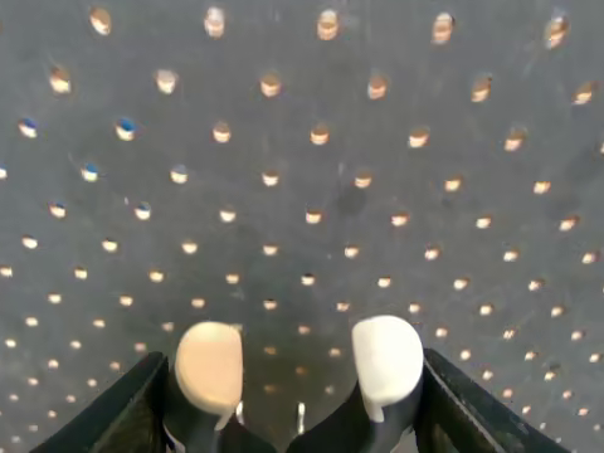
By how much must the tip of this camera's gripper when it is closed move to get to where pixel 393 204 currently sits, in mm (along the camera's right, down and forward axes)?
(31, -42, 25)

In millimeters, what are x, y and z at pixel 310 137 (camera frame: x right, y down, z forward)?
(2, -23, 108)

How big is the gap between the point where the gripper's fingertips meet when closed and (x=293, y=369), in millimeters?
74

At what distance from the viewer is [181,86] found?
0.10 meters

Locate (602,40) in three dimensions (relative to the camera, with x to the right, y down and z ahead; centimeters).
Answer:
(6.8, -4.2, 9.6)

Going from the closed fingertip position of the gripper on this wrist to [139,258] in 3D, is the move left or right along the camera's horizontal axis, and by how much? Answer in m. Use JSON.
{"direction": "left", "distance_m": 0.048}

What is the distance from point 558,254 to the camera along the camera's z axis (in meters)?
0.13

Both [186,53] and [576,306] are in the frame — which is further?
[576,306]

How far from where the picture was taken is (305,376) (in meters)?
0.17

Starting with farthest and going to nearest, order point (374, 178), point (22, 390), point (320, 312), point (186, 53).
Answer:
point (22, 390), point (320, 312), point (374, 178), point (186, 53)

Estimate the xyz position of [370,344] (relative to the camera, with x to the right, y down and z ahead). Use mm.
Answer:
(14, 24, 83)

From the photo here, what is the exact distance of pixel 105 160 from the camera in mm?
110

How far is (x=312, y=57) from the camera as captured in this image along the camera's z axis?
0.314ft

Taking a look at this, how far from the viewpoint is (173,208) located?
11.9cm

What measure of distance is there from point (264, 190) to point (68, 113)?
0.06 metres

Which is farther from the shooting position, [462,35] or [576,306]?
[576,306]

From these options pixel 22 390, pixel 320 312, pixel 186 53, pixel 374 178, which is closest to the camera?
pixel 186 53

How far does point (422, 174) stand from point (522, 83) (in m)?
0.03

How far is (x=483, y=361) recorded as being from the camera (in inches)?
6.58

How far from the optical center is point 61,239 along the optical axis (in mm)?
125

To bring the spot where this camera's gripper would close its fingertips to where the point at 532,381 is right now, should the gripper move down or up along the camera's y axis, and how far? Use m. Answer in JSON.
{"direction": "down", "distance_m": 0.030}

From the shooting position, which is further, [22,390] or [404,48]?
[22,390]

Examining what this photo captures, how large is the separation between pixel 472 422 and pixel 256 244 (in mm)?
77

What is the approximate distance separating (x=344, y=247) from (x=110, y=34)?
0.282 feet

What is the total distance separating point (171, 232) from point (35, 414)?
0.14 metres

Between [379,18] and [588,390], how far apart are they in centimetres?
18.1

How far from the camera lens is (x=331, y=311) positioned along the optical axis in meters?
0.15
